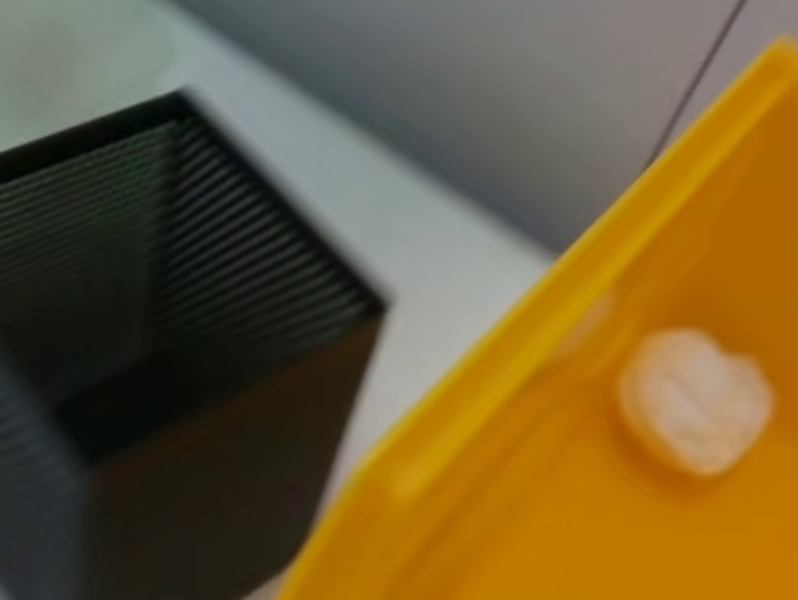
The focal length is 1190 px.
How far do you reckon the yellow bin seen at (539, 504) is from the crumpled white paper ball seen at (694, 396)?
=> 5.6 cm
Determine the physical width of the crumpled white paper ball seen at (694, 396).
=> 4.2 cm
